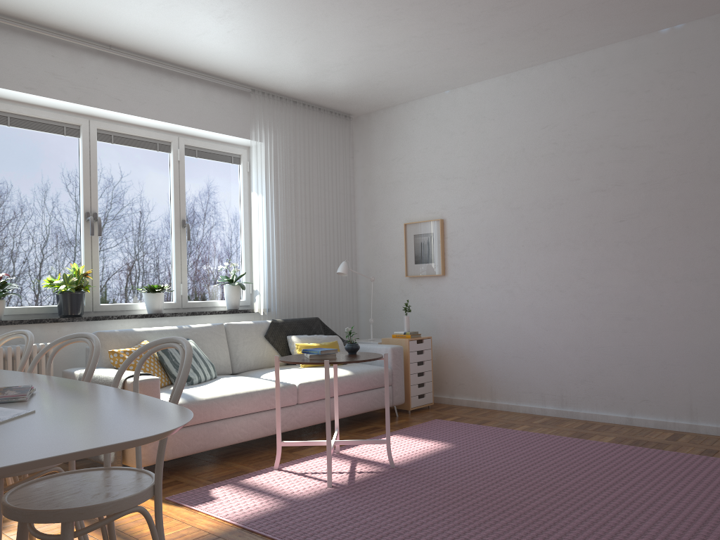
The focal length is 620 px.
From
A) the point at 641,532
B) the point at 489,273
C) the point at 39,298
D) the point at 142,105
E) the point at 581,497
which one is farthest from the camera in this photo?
the point at 489,273

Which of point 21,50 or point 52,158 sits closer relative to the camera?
point 21,50

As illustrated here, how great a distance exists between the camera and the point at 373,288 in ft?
21.0

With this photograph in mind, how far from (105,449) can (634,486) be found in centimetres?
290

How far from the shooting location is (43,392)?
1.86 meters

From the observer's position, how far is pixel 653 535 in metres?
2.58

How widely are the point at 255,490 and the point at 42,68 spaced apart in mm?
3171

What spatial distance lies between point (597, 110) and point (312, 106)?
2626 millimetres

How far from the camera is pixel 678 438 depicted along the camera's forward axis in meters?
4.25

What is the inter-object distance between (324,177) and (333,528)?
13.1ft

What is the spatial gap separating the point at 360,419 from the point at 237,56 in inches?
121

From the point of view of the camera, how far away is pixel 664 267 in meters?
4.53

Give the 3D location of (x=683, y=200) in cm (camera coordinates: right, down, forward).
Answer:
(231, -58, 445)

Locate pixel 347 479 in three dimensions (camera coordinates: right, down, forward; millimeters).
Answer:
(-69, 1107, 3482)

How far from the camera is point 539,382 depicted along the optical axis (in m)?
5.19

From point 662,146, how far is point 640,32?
860 mm

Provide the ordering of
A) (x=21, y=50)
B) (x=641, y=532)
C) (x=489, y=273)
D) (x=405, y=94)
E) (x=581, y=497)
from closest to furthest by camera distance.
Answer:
1. (x=641, y=532)
2. (x=581, y=497)
3. (x=21, y=50)
4. (x=489, y=273)
5. (x=405, y=94)

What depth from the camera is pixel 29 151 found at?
442cm

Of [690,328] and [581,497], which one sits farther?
[690,328]

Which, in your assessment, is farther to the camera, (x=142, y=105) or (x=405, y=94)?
(x=405, y=94)

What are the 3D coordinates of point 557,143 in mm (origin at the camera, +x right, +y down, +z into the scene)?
(1607, -1117, 5081)

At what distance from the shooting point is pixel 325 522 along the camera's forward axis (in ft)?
9.23

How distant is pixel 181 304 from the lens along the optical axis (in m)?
5.23
